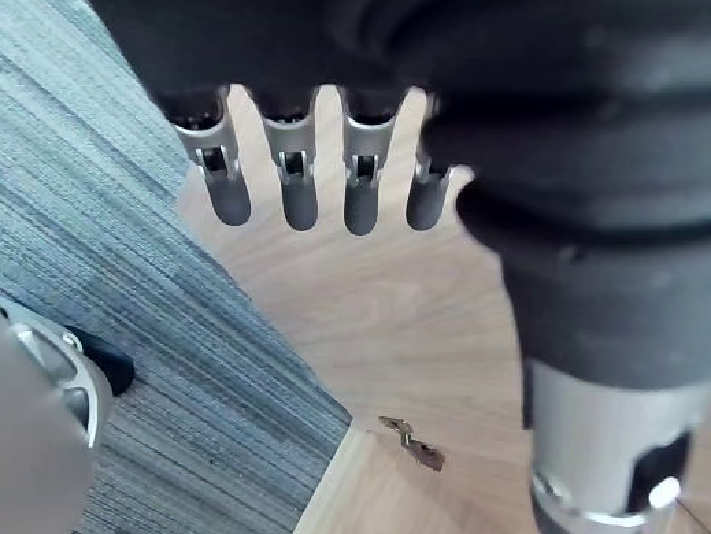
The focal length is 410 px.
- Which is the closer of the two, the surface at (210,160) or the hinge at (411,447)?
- The surface at (210,160) is the nearer one.
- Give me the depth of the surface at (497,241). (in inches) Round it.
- Close to 2 in.
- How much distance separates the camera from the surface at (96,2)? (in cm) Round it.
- That's 6 cm.
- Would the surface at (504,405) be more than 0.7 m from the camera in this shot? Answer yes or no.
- no
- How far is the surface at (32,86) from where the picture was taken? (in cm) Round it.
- 55 cm.
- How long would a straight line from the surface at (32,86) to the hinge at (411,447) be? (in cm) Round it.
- It's about 68 cm.
